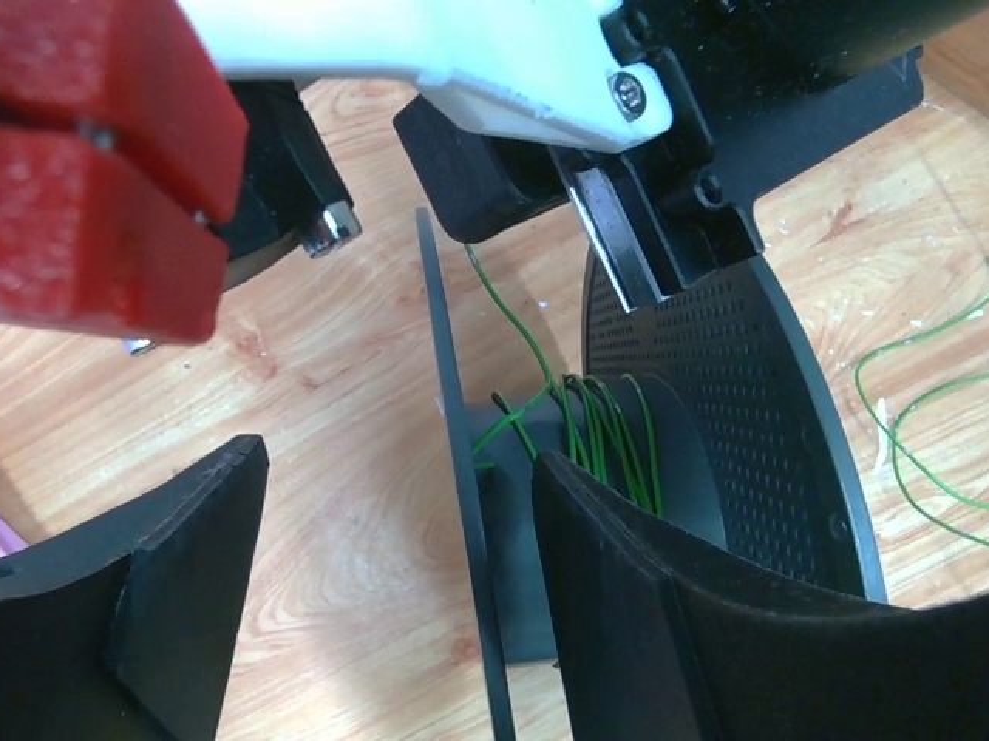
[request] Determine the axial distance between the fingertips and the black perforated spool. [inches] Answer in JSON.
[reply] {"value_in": 1}
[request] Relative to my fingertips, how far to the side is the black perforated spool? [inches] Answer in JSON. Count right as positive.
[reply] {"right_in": 3}
